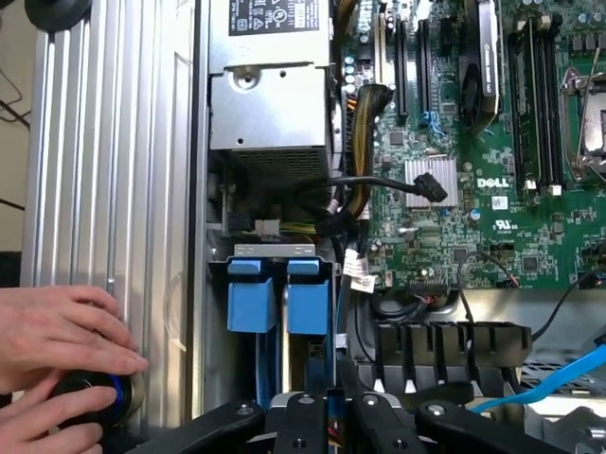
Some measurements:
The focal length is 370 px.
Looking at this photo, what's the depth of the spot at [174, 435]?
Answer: Roughly 8.9 cm
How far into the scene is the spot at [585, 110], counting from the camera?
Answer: Roughly 32.5 cm
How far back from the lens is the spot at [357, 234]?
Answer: Roughly 29.0 cm
